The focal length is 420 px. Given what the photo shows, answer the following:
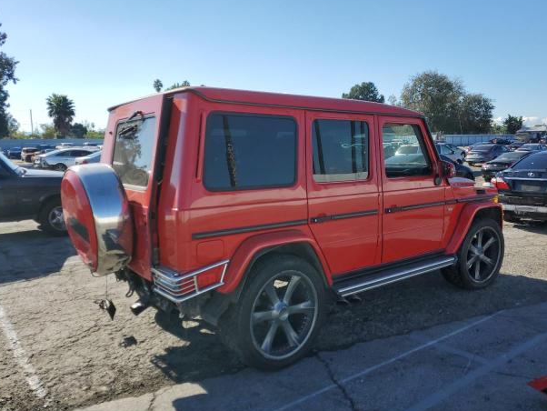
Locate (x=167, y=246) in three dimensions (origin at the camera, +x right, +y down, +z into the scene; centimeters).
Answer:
(-74, 29, 291)

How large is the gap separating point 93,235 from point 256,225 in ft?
3.85

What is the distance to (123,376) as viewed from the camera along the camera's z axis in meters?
3.21

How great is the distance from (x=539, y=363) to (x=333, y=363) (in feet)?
5.44

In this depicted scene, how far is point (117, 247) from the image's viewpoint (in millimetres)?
3047

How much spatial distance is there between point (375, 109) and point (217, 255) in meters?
2.09

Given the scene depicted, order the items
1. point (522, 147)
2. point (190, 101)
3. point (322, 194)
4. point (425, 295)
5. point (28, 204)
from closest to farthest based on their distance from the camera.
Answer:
point (190, 101), point (322, 194), point (425, 295), point (28, 204), point (522, 147)

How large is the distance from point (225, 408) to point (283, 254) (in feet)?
3.82

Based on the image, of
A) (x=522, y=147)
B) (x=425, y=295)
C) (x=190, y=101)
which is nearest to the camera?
(x=190, y=101)

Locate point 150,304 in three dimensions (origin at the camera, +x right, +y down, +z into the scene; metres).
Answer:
(-0.99, 0.79, 3.36)

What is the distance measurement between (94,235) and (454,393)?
2.80 m

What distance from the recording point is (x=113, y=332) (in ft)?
13.0

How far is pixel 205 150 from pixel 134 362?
73.1 inches

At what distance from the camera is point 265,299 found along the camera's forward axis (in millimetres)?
3341

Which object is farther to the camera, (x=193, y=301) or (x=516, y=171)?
(x=516, y=171)

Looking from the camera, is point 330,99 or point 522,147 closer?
point 330,99

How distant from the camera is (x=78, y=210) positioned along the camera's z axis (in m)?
3.11

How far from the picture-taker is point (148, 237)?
2991 millimetres

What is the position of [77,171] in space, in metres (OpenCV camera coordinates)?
(-1.46, -0.25, 3.13)

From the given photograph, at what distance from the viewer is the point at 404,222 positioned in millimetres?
4113

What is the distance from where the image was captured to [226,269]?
2.98 m

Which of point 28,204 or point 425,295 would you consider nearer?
point 425,295

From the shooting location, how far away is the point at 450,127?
66478 mm
